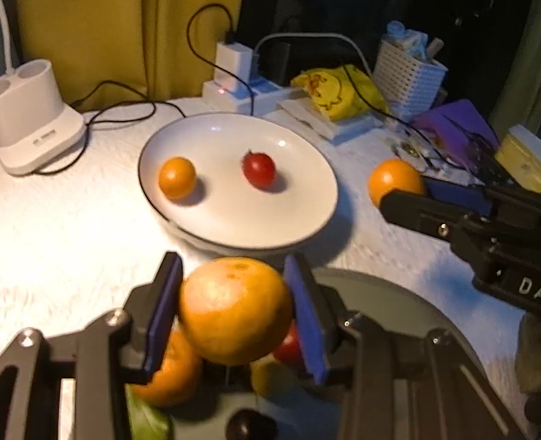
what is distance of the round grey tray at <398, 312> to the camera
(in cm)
I'd estimate 22.7 centimeters.
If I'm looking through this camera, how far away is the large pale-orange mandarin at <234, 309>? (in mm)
Estimated at 93 millimeters.
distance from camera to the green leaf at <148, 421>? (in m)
That's 0.134 meters.
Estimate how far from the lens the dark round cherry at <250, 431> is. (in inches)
It's 5.1 inches away.
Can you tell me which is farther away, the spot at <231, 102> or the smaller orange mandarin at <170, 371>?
The spot at <231, 102> sits farther back.
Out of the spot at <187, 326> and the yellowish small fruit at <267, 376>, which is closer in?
the spot at <187, 326>
